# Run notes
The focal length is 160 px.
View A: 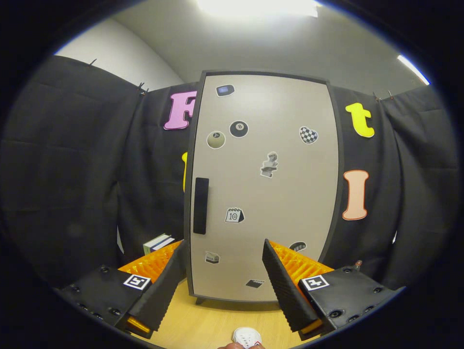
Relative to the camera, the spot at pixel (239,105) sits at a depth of 35.5 cm.
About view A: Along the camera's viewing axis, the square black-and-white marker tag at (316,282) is 5.5 cm out.
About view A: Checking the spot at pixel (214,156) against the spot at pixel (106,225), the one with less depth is the spot at pixel (214,156).
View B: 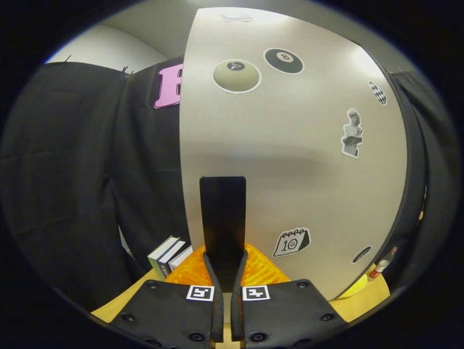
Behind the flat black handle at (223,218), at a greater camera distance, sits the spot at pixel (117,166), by 59.5 cm.
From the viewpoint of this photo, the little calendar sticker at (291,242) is 16.1 cm away.
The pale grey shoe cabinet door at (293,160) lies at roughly 14.6 cm from the camera.
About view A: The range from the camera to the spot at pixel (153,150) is 93.0 cm.
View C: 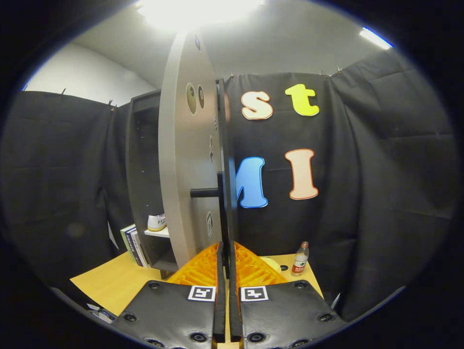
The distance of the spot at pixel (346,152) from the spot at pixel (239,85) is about 57.1 cm.
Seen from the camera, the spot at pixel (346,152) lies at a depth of 53.4 cm.
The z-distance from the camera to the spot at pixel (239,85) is 60.9 cm.
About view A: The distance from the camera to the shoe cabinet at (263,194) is 34.7 cm.
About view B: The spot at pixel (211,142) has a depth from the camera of 13.7 cm.
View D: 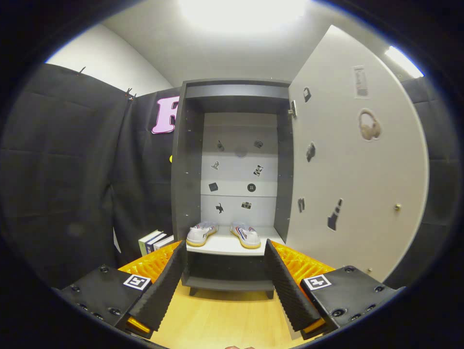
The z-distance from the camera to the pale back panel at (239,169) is 72.4 cm.
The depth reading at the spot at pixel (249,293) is 49.6 cm.
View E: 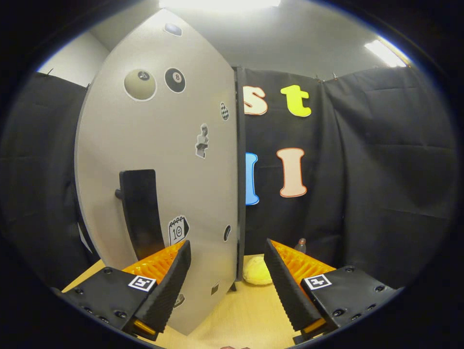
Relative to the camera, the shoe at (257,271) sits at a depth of 56.3 cm.
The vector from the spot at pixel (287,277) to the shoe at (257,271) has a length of 63.8 cm.
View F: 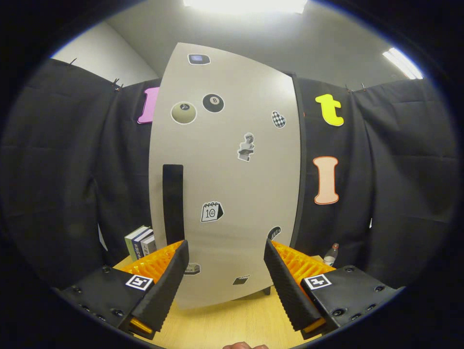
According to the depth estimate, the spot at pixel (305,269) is 8.3 cm from the camera.
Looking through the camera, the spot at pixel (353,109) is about 79.6 cm away.
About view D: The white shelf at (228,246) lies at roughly 47.9 cm from the camera.
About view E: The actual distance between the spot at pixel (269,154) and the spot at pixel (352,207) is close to 62.8 cm.
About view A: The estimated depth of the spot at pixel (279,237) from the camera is 34.3 cm.
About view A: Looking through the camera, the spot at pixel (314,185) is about 33.0 cm away.
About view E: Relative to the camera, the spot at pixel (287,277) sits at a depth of 7.7 cm.
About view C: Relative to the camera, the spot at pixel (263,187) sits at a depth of 59.6 cm.
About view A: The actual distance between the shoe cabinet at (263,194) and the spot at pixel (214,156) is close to 15.0 cm.
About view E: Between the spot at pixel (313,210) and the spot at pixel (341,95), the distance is 91.1 cm.
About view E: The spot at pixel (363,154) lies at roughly 67.9 cm from the camera.
